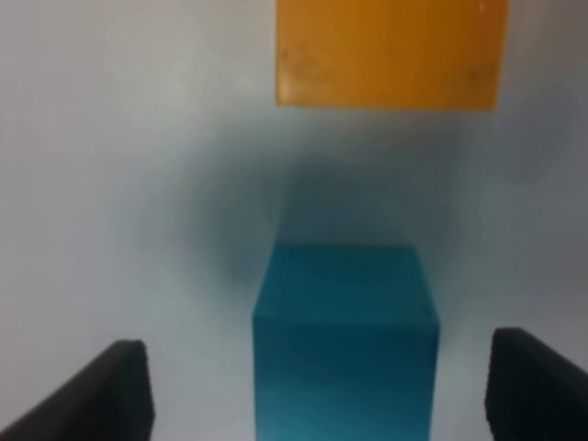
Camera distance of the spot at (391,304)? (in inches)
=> 5
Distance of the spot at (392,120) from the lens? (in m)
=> 0.14
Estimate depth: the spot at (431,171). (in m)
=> 0.14
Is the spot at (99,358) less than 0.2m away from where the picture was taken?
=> yes
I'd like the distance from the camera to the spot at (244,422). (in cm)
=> 16
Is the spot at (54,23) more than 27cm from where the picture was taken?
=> no
